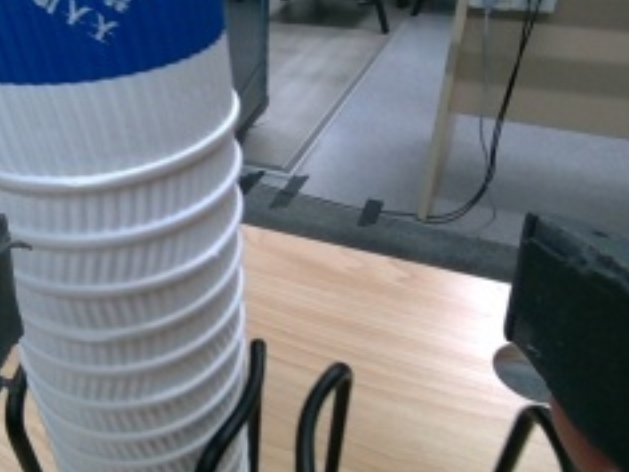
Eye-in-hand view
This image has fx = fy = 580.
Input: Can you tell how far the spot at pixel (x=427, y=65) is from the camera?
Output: Roughly 274.0 centimetres
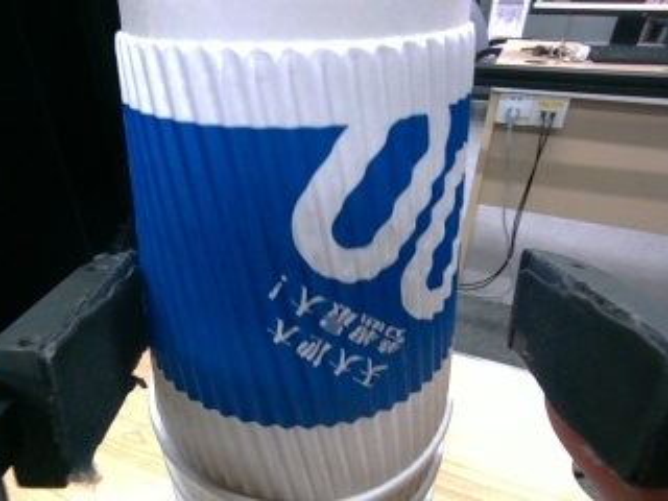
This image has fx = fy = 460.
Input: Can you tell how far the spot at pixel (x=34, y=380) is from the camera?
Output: Roughly 6.0 centimetres
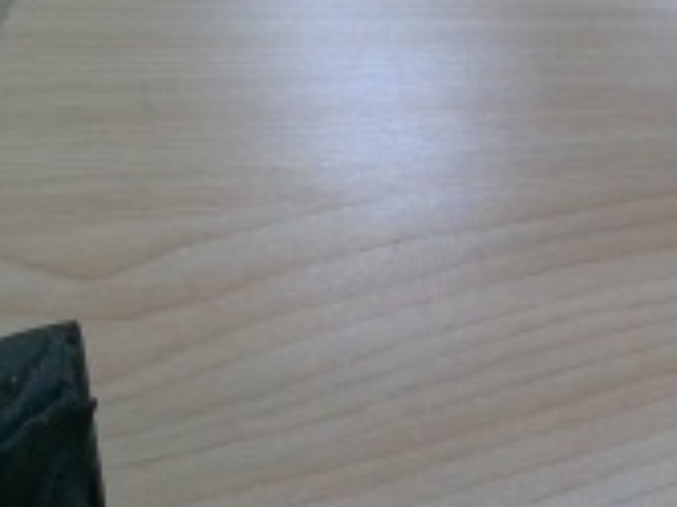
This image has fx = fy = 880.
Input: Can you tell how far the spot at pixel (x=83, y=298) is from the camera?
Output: Roughly 16.1 centimetres
